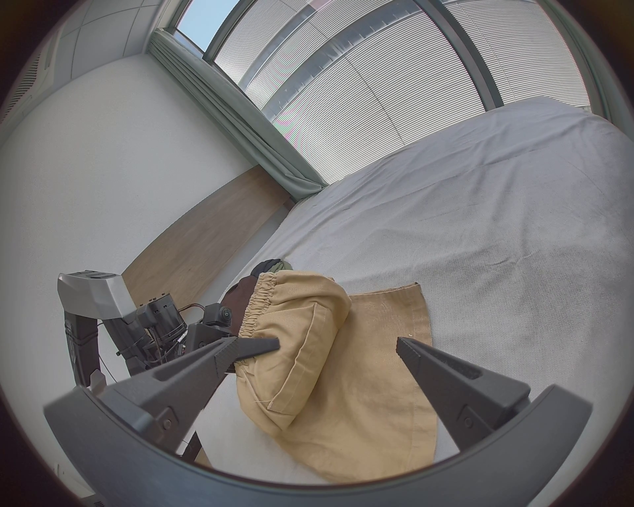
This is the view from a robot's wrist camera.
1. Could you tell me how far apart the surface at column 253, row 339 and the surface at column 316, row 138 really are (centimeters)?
About 129.8 centimeters
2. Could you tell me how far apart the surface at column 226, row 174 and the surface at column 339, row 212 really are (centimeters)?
About 99.2 centimeters
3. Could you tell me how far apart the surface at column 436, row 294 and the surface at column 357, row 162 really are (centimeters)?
About 116.0 centimeters
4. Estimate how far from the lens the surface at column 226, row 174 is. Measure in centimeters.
About 112.8 centimeters
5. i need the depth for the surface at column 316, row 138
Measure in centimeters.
About 108.1 centimeters
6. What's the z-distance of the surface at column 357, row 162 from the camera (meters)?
About 1.114 meters
